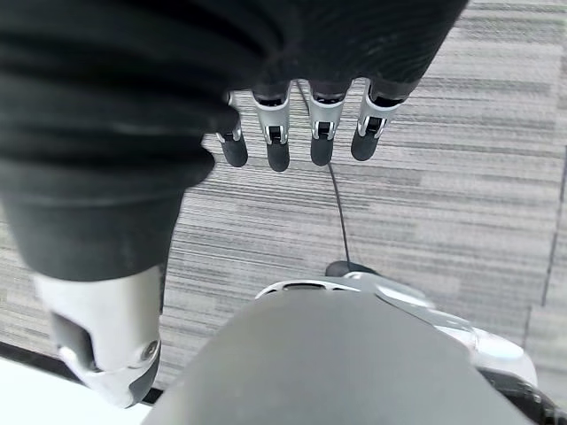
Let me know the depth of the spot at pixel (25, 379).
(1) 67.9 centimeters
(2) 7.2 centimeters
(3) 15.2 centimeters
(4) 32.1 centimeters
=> (1) 67.9 centimeters
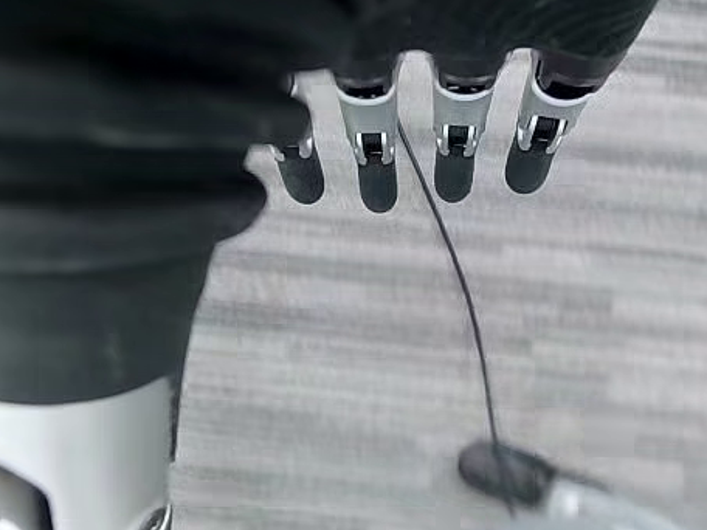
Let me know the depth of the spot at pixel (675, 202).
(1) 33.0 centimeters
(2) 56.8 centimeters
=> (2) 56.8 centimeters
